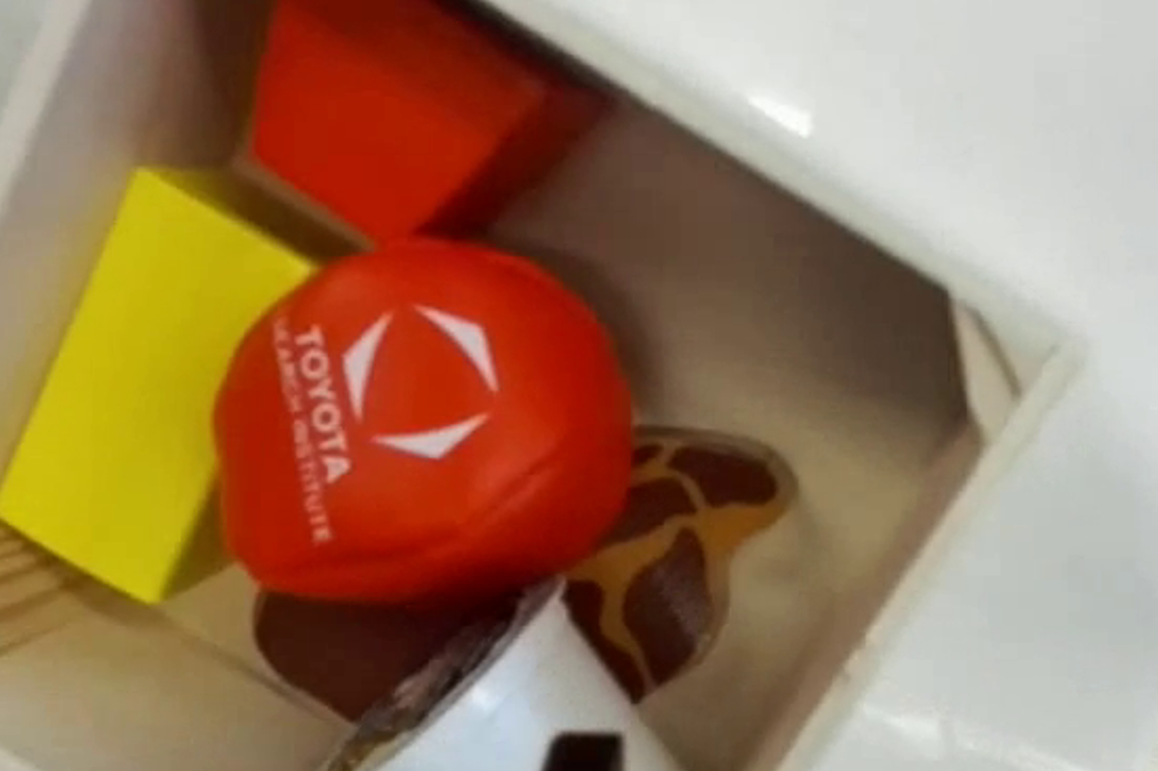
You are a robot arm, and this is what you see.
Question: Suppose the yellow block located at (146, 381) stays put and the red block located at (408, 85) is blown toward it. Would the red block located at (408, 85) drift to the right in the photo?
A) no
B) yes
Answer: A)

Question: If the red ball were pushed straight away from the yellow block located at (146, 381), which way would it move from the camera's view, right or left?
A) right
B) left
Answer: A)

